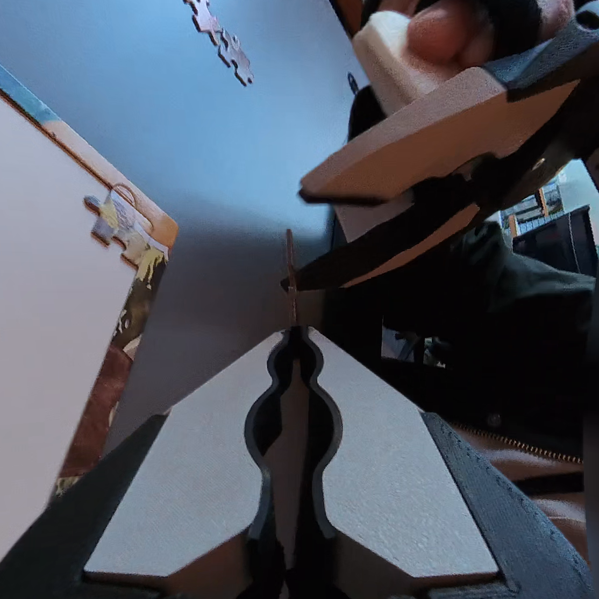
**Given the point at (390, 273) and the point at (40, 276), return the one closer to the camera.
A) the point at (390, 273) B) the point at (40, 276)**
B) the point at (40, 276)

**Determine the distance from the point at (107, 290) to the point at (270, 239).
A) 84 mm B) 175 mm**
B) 175 mm

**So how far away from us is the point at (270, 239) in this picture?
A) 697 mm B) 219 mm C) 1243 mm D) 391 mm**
D) 391 mm

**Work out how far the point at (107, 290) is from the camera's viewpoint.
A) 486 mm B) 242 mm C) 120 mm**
B) 242 mm

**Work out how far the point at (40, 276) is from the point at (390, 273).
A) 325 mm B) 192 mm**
A) 325 mm

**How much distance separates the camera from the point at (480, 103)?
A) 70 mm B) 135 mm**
B) 135 mm

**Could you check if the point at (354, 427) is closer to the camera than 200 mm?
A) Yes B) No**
A) Yes

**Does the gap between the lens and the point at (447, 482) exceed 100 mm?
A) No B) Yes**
A) No

